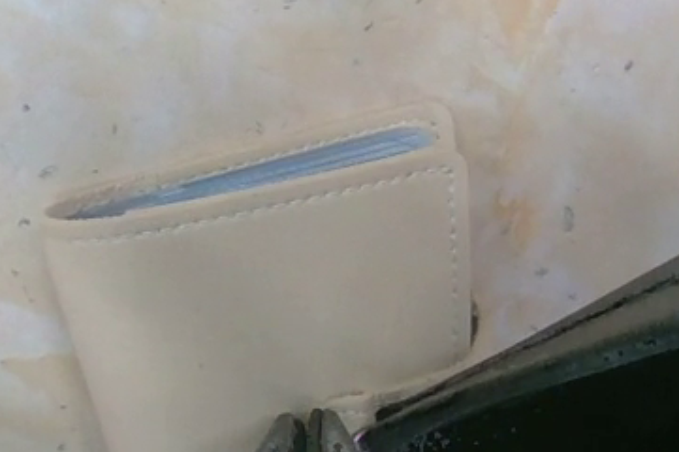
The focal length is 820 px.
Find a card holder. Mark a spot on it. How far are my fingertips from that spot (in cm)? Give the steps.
Where the fingertips would meet: pixel (306, 431), depth ≈ 14.9 cm
Card holder: pixel (264, 266), depth ≈ 15.3 cm
Forward = object depth - fingertip depth = 15.3 - 14.9 = 0.4 cm
Right of the fingertips ≈ -0.8 cm
Down from the fingertips ≈ -3.0 cm
Distance = √(forward² + right² + down²) = √(0.4² + (-0.8)² + (-3.0)²) = 3.1 cm
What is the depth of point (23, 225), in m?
0.142
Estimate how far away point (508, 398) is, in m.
0.122
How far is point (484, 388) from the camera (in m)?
0.125
